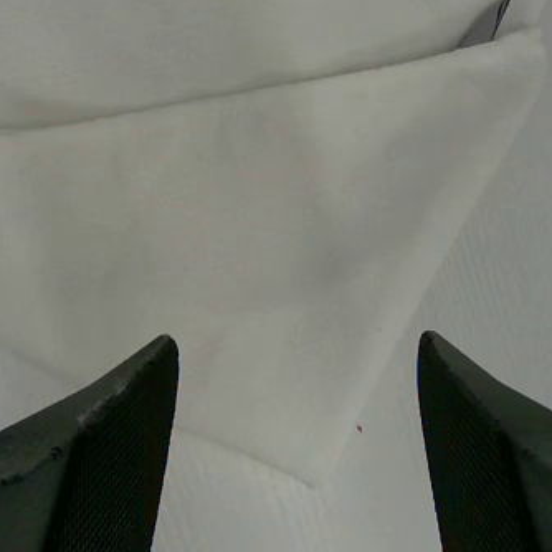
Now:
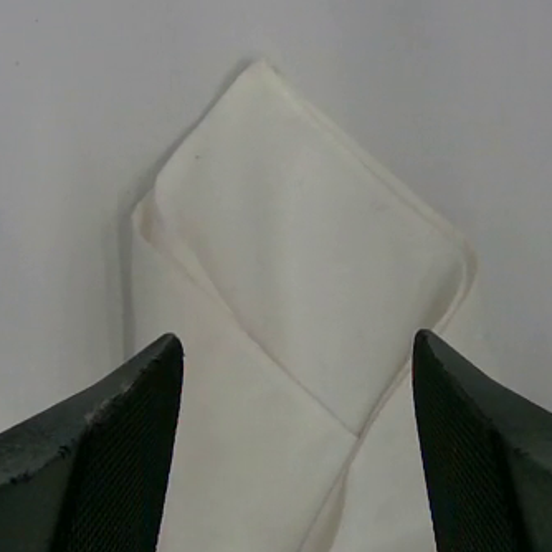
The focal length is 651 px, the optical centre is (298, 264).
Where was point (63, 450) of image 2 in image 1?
on the gripper
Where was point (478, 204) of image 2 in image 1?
out of view
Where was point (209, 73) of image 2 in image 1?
out of view
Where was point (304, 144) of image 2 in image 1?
out of view
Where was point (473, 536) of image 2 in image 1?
on the gripper
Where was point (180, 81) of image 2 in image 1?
out of view
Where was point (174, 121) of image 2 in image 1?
out of view
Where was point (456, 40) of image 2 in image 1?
out of view
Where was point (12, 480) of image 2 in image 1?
on the gripper
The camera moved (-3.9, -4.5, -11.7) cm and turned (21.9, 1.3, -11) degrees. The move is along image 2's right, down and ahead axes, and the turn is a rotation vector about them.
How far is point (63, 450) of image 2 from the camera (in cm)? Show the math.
Match in image 1: it moves with the camera, so can't triangulate
Estimated depth ≈ 8.3 cm
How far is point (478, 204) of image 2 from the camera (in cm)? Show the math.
Match in image 1: out of view, so can't triangulate
Estimated depth ≈ 46.5 cm
